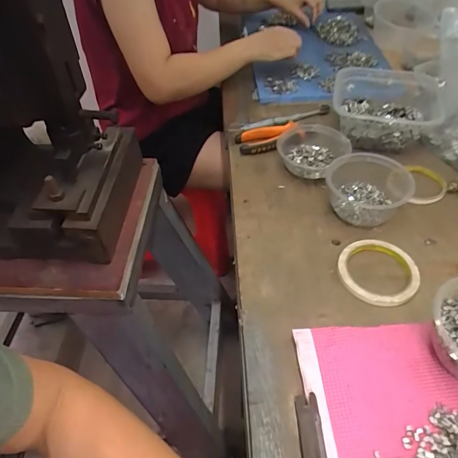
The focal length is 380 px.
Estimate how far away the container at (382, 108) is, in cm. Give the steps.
Edge pixels: (333, 108), (444, 109)
Real size ≈ 19.8 cm
Apparent size = √((444 − 333)² + (109 − 108)²) = 111 px
Distance from the camera = focal length × real size / apparent size = 380 × 19.8 / 111 = 67.8 cm
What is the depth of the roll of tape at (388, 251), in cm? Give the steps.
Edge pixels: (338, 273), (419, 273)
Real size ≈ 10.4 cm
Apparent size = 419 − 338 = 81 px
Distance from the camera = focal length × real size / apparent size = 380 × 10.4 / 81 = 48.8 cm
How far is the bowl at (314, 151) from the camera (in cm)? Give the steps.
Edge pixels: (277, 151), (351, 151)
Real size ≈ 12.3 cm
Apparent size = 351 − 277 = 74 px
Distance from the camera = focal length × real size / apparent size = 380 × 12.3 / 74 = 63.2 cm
